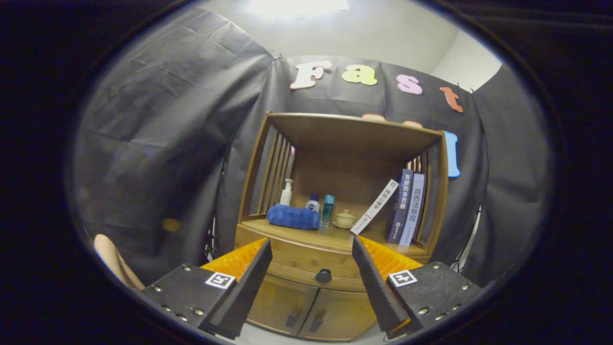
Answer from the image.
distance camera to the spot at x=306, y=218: 48.4 cm
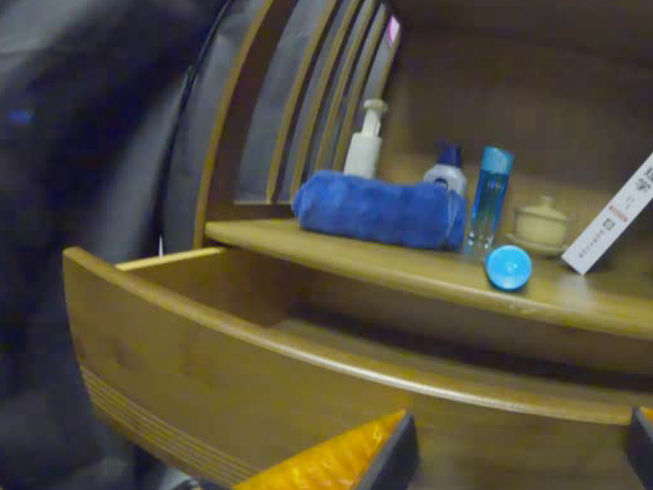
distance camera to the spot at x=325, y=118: 50.0 cm
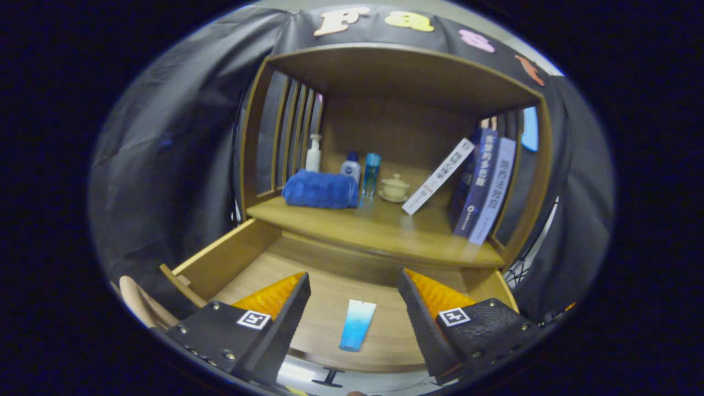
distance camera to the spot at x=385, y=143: 53.2 cm
